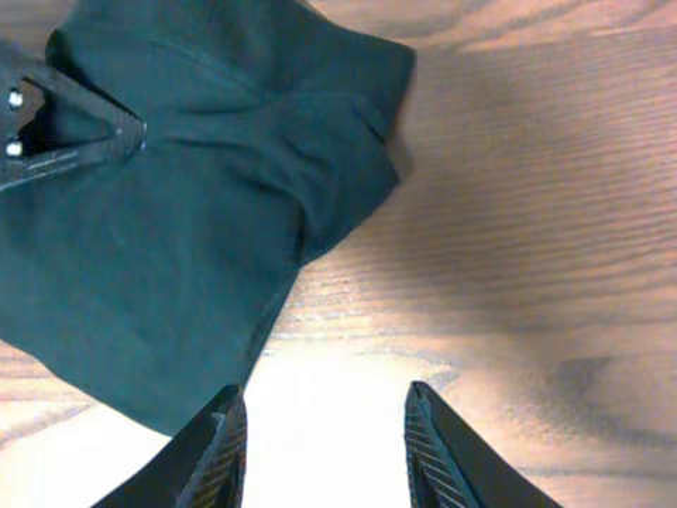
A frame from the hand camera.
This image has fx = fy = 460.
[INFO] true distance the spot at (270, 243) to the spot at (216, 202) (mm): 37
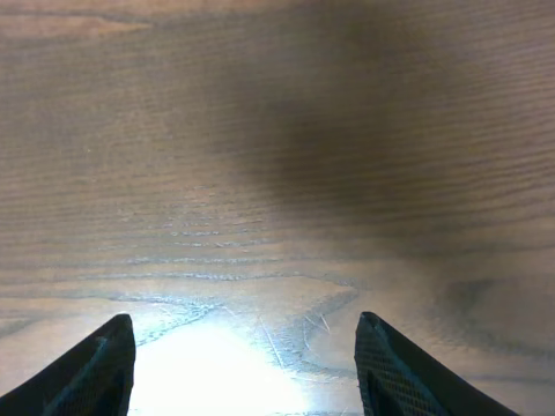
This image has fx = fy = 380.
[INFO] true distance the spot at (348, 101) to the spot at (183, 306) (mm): 162
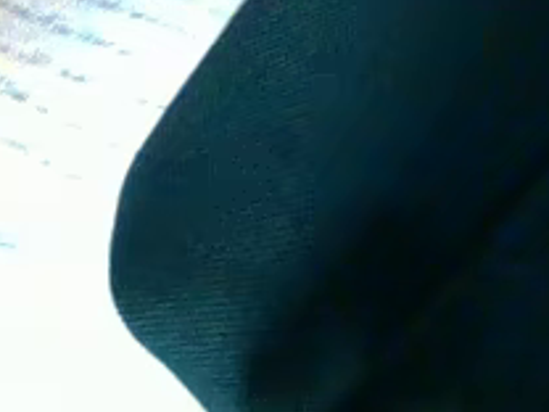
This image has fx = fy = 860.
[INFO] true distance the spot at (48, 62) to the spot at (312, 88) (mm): 57
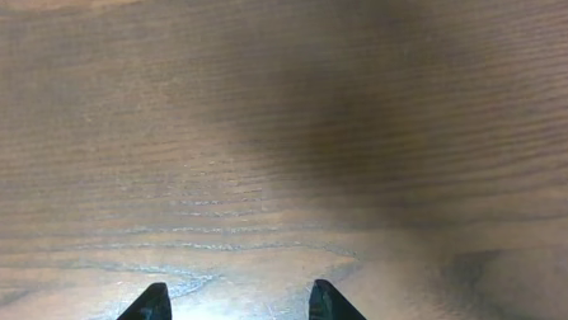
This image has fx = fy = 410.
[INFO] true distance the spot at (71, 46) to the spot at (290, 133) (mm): 154
